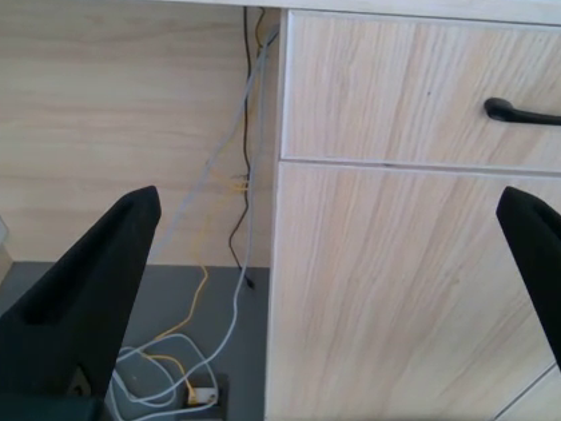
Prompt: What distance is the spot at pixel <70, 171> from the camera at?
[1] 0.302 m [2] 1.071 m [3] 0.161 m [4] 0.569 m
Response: [2] 1.071 m

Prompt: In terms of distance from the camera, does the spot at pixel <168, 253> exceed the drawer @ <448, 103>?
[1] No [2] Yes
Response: [2] Yes

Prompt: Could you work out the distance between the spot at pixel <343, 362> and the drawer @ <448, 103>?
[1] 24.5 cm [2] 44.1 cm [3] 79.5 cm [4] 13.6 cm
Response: [2] 44.1 cm

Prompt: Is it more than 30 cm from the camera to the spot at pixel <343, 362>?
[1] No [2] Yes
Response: [2] Yes

